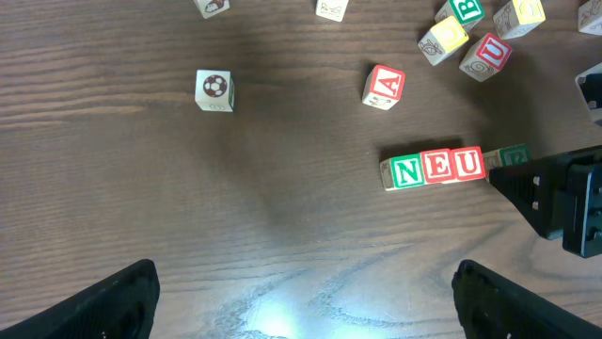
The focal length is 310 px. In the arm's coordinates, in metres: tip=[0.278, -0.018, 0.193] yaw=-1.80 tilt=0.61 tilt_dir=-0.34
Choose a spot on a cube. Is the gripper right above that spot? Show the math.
Cube: at (385, 87)
Going straight down, the gripper lands at: (284, 237)
Error right in the picture ≈ 0.091 m
Error up in the picture ≈ 0.140 m
Picture right, in the arm's axes = (cos(yaw), sin(yaw)) = (cos(-1.80), sin(-1.80)) = (-0.227, -0.974)
Picture up, in the arm's axes = (-sin(yaw), cos(yaw)) = (0.974, -0.227)
Move = error right × picture right + error up × picture up = 0.091 × (-0.227, -0.974) + 0.140 × (0.974, -0.227) = (0.116, -0.120) m
Target = tip + move = (0.278, -0.018) + (0.116, -0.120) = (0.394, -0.138) m
Length of the move = √(0.116² + (-0.120)²) = 0.167 m
Lined up (within 0.02 m)? 0.167 ≥ 0.02, so no
